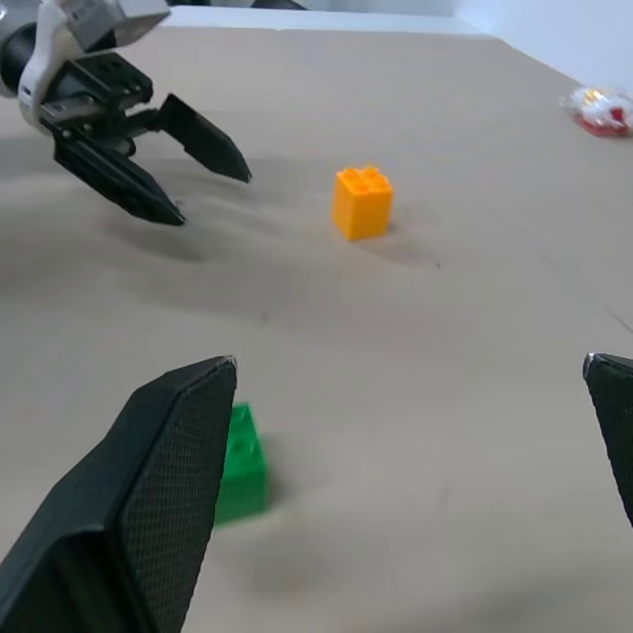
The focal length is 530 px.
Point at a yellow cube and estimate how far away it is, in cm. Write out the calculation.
Location: (363, 197)
Edge pixels: (363, 169), (363, 238)
Span in the image = 238 - 169 = 69 px
Real span ~ 4.7 cm
Distance from the camera = focal length * real span / span in the image = 530 * 4.7 / 69 = 36.1 cm
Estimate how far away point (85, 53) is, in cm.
29.2
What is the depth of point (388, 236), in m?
0.38
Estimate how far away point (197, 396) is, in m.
0.08
